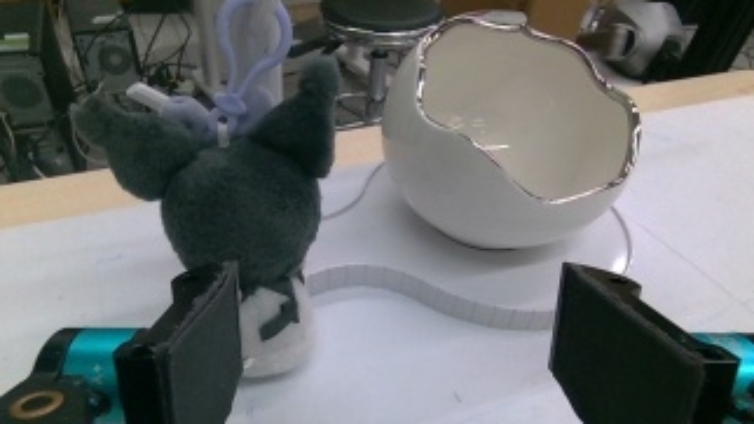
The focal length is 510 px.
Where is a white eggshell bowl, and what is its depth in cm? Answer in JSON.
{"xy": [509, 137], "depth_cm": 31.8}
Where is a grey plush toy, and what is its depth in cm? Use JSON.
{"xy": [232, 207], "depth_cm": 18.3}
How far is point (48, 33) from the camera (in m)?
1.293
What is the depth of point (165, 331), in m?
0.075
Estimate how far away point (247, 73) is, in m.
0.190
